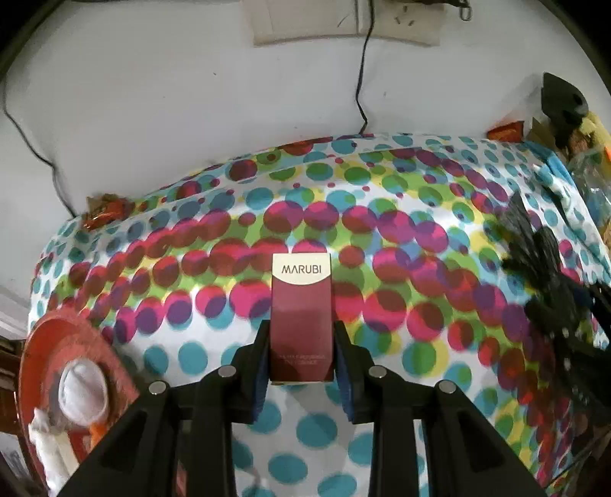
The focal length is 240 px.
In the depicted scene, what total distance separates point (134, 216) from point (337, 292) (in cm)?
22.5

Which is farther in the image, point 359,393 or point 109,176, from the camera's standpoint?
point 109,176

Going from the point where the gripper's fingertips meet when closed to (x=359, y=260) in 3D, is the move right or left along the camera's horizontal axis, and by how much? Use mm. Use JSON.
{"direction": "right", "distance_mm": 41}

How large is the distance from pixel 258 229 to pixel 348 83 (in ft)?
0.52

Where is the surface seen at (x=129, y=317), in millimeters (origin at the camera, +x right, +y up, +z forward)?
(-147, -45, 156)

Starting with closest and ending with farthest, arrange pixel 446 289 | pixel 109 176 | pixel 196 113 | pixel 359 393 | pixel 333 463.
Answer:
pixel 359 393 < pixel 333 463 < pixel 446 289 < pixel 196 113 < pixel 109 176

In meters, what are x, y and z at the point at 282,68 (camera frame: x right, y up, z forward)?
(-0.016, 0.163, 0.145)

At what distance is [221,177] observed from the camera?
210 millimetres

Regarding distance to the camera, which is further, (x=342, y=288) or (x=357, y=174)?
(x=357, y=174)

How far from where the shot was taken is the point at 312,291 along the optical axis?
0.11 metres

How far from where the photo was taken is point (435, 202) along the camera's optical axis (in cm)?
17.7

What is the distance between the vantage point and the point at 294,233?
0.17m

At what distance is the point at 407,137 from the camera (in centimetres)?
21.7

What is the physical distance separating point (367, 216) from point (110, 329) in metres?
0.24

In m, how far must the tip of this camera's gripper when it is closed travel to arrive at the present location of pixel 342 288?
0.04

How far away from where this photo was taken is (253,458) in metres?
0.11

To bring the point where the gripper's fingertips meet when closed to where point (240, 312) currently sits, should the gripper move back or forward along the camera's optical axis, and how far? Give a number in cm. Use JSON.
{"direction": "forward", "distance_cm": 2.1}

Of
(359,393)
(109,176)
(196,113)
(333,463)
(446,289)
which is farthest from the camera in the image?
(109,176)

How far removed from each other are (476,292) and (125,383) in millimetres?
282

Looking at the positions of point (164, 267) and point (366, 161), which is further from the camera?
point (366, 161)

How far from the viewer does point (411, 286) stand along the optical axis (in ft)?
0.49

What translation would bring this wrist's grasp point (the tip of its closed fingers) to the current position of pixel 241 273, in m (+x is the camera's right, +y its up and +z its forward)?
(-0.043, 0.028, 0.034)

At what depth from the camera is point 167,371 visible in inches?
5.36

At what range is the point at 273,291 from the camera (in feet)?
0.35

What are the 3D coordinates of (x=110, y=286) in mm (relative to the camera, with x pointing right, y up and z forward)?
(-187, -22, 172)

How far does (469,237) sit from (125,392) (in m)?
0.31

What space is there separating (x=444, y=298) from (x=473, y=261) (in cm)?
4.6
